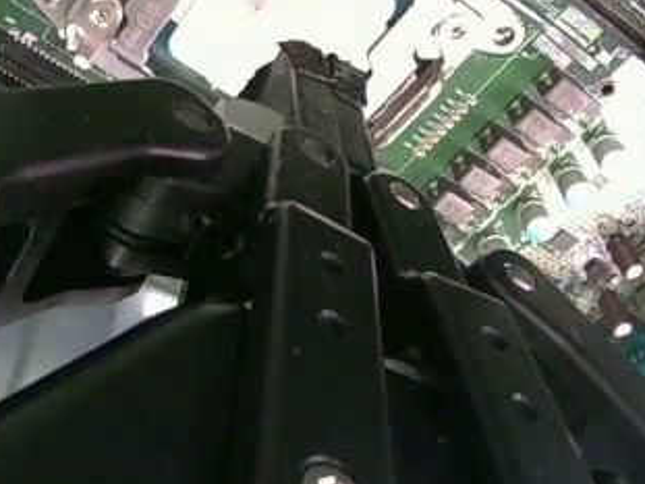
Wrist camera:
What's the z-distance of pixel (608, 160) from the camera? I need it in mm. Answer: Around 214 mm
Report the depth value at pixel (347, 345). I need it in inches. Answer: Around 3.2 in
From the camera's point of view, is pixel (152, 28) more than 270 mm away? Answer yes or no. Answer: No
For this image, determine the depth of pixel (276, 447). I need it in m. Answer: Around 0.067 m
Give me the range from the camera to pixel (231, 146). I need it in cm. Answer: Around 11.7 cm
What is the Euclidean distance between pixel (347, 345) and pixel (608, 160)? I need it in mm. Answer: Around 152 mm
